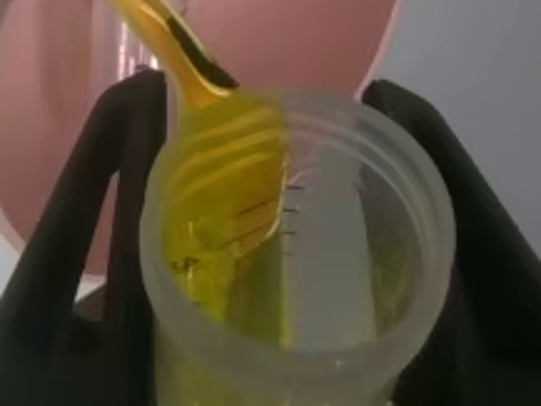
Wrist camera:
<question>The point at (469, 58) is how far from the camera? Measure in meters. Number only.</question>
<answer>0.348</answer>
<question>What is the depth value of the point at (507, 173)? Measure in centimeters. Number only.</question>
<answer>37.2</answer>
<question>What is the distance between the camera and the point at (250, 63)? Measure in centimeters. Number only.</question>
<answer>28.7</answer>
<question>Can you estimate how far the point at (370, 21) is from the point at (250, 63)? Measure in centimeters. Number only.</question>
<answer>4.5</answer>
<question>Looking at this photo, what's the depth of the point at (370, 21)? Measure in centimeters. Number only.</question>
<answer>27.1</answer>
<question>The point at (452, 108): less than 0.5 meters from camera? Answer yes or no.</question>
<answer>Yes.</answer>
